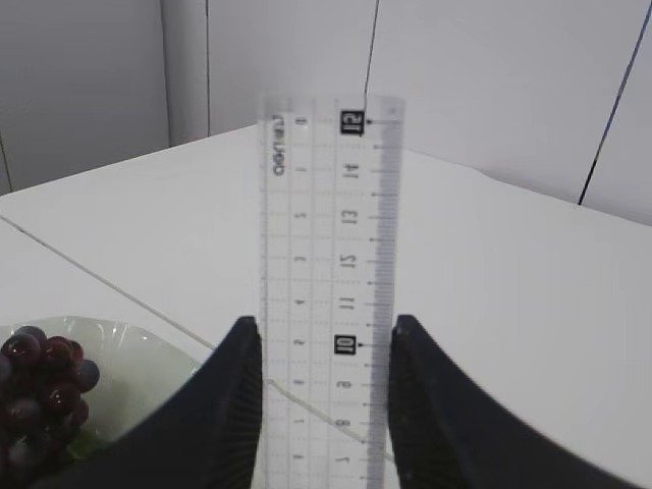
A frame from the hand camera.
Q: Checking: how far is the spot at (473,413) from my camera right now? (in millimeters) Answer in JSON.
A: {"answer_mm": 78}
Q: Checking: how far is the spot at (158,22) from my camera right now? (in millimeters) Answer in JSON.
A: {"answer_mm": 1173}
Q: Checking: how far is the spot at (245,410) from my camera right now? (in millimeters) Answer in JSON.
A: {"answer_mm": 92}
Q: Checking: how far is the spot at (522,265) from my camera right now? (in millimeters) Answer in JSON.
A: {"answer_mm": 580}
Q: Checking: how far is the spot at (606,379) from my camera right now? (in millimeters) Answer in JSON.
A: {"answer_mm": 423}
Q: Checking: how far is the spot at (84,138) from my camera right now? (in millimeters) Answer in JSON.
A: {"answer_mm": 1115}
